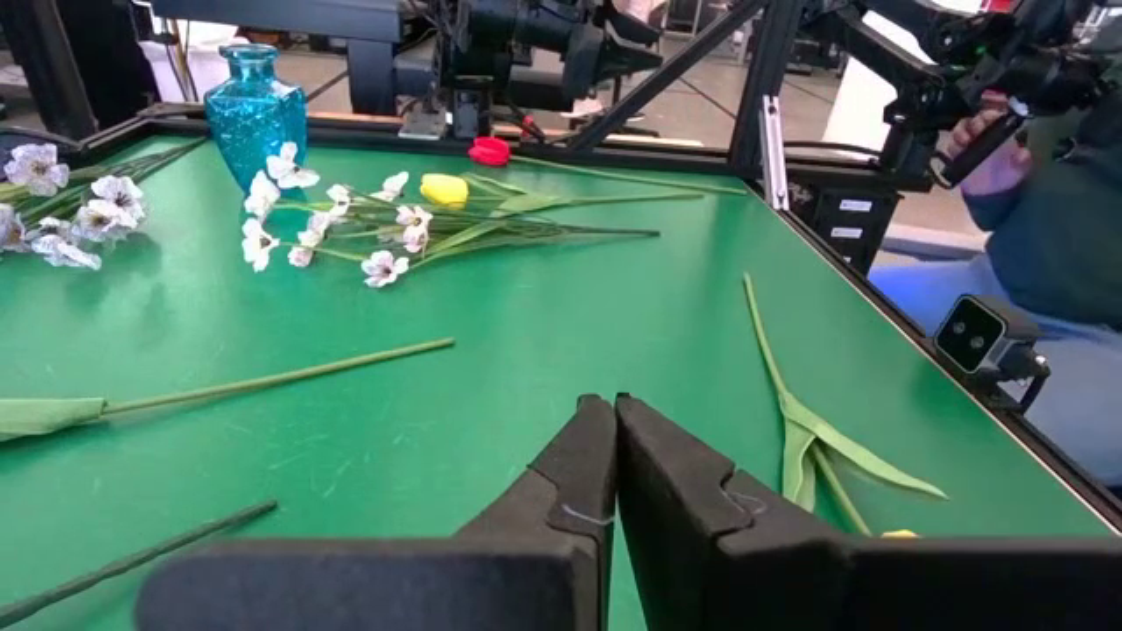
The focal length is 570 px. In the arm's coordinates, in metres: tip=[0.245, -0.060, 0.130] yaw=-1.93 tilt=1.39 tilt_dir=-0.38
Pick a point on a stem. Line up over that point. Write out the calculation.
Stem: pixel (286, 377)
Spot straight below the gripper: below the image
Gap right in the image: about -0.152 m
Gap up in the image: about 0.172 m
Image right, in the arm's axes = (cos(yaw), sin(yaw)) = (cos(-1.93), sin(-1.93)) = (-0.352, -0.936)
Image up, in the arm's axes = (-sin(yaw), cos(yaw)) = (0.936, -0.352)
Move = gap right * image right + gap up * image up = -0.152 * (-0.352, -0.936) + 0.172 * (0.936, -0.352) = (0.214, 0.082) m
Target = tip + move = (0.245, -0.060) + (0.214, 0.082) = (0.459, 0.022) m
Distance to move = sqrt(0.214^2 + 0.082^2) = 0.229 m
Lined up already (within 0.02 m)? 0.229 >= 0.02, so no
